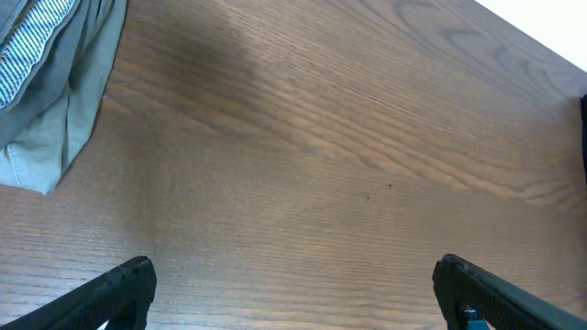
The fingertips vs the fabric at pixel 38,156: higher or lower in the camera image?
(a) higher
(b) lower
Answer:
(b)
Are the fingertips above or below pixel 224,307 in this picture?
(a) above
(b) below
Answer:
(a)
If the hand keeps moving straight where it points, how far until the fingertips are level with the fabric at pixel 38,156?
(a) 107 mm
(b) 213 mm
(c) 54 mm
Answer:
(a)
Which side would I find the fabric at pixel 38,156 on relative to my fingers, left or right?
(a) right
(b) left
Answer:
(b)
